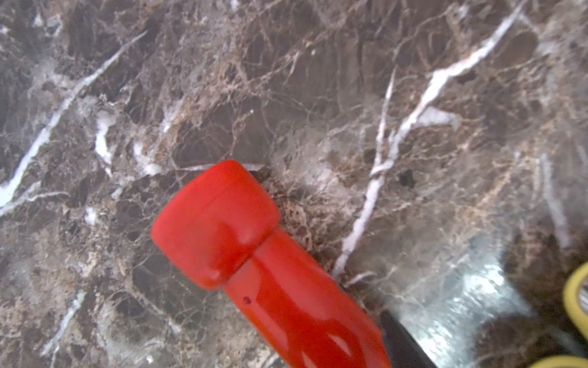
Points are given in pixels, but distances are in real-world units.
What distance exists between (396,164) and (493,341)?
86 mm

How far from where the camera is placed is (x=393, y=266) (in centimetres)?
11.7

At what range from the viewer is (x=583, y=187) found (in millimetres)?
107

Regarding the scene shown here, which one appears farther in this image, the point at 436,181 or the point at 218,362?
the point at 218,362

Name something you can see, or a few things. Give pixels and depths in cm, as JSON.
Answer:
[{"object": "red flashlight", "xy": [261, 274], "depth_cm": 9.7}]

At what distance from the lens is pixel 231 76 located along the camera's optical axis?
12.8 cm

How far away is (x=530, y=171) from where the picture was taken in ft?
0.359

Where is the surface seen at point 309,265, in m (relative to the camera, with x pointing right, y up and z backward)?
(0.006, -0.030, -0.101)

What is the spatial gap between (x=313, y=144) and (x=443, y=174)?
0.196 feet

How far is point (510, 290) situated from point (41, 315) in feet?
0.752

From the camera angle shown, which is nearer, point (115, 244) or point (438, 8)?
point (438, 8)

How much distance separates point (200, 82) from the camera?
13.0cm

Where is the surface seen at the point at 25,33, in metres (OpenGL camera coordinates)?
(-0.133, 0.069, -0.139)

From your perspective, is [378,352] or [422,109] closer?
[378,352]

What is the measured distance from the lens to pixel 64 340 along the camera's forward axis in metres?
0.140

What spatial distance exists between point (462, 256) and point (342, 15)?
11.5cm

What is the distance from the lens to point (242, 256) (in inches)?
3.79

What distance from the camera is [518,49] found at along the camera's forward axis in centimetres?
11.0
